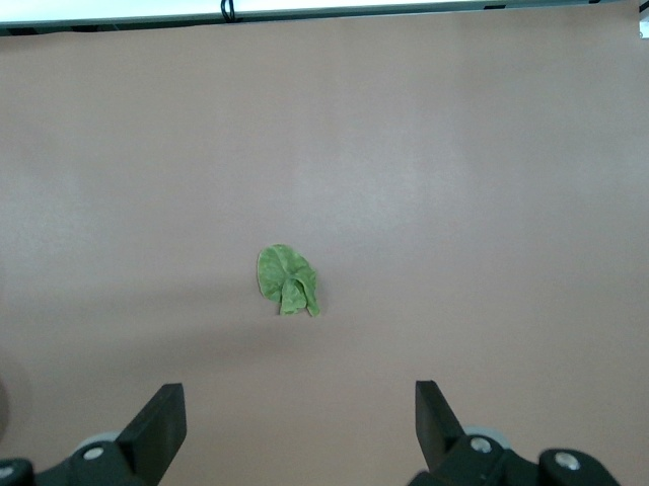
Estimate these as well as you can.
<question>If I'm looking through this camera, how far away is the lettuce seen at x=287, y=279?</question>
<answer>The lettuce seen at x=287, y=279 sits about 62.0 centimetres away.</answer>
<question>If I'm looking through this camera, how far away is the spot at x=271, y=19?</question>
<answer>The spot at x=271, y=19 sits about 62.4 centimetres away.</answer>
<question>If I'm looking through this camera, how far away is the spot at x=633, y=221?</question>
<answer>The spot at x=633, y=221 sits about 64.9 centimetres away.</answer>
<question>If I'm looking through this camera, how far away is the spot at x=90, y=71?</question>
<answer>The spot at x=90, y=71 sits about 61.1 centimetres away.</answer>
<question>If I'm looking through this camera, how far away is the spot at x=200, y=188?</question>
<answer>The spot at x=200, y=188 sits about 62.1 centimetres away.</answer>
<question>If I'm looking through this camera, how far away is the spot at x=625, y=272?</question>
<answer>The spot at x=625, y=272 sits about 65.1 centimetres away.</answer>
